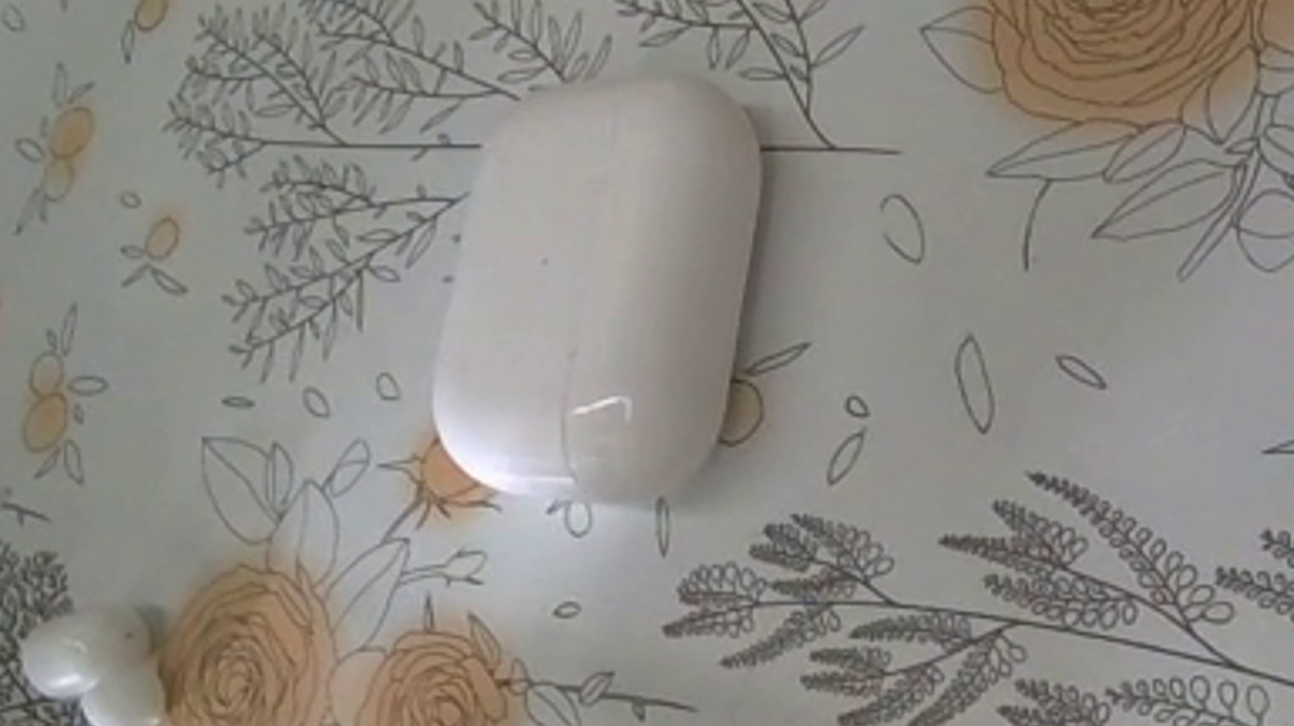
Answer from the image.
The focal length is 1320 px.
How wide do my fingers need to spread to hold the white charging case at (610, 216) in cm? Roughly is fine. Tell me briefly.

I'd put it at 4 cm.

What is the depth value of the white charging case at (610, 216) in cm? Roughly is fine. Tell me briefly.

Estimated at 17 cm.

